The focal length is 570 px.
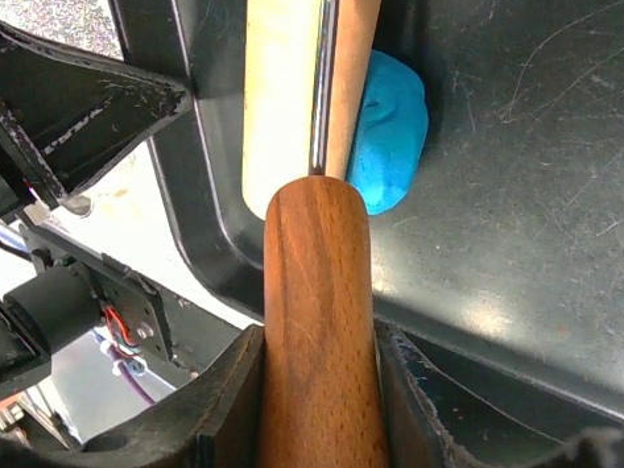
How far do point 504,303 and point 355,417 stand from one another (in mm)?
138

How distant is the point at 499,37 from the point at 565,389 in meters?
0.14

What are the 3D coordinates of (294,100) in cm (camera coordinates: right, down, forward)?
(-0.5, -4.1, 17.9)

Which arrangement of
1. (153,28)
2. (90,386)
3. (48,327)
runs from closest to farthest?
1. (153,28)
2. (48,327)
3. (90,386)

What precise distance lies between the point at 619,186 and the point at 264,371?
0.13 metres

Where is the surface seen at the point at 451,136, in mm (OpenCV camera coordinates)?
(51, -35, 207)

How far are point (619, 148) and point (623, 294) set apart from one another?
0.175ft

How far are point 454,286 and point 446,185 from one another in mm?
47

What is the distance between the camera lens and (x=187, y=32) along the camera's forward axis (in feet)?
0.89

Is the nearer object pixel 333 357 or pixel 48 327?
pixel 333 357

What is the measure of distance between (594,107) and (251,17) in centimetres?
10.6

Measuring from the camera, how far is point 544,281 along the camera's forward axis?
210 mm

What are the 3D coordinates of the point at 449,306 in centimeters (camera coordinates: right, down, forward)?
(6.0, 3.2, 24.8)

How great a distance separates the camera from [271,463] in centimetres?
10.4

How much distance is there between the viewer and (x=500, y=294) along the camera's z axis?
226 millimetres

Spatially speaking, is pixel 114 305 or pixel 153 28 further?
pixel 114 305

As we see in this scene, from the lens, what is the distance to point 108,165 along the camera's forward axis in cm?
26.4

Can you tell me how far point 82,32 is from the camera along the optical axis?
1.079ft

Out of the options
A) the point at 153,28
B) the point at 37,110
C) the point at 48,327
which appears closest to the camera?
the point at 37,110

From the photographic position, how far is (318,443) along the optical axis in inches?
4.07

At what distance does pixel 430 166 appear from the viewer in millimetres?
220

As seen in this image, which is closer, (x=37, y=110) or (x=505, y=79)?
(x=505, y=79)

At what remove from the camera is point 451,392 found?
93mm
